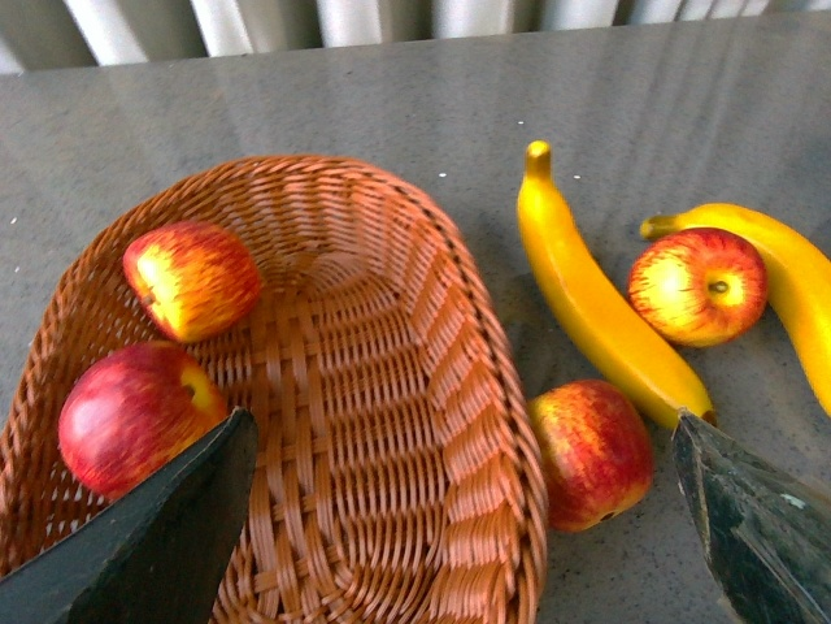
Query: If the robot picked up the large banana at x=592, y=312, would it need to carry it left or right to reach the apple basket at x=396, y=507? Format: JSON
Result: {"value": "left"}
Query: Picture-wise, does getting the large banana at x=592, y=312 to the apple basket at x=396, y=507 require moving it down or up? Format: JSON
Result: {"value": "down"}
Query: Would the gripper's fingertips be past the apple basket at x=396, y=507 after a 20 cm push forward? Format: JSON
Result: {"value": true}
Query: do the fingertips undershoot the large banana at x=592, y=312 when the gripper goes 10 cm forward? Format: JSON
Result: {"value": true}
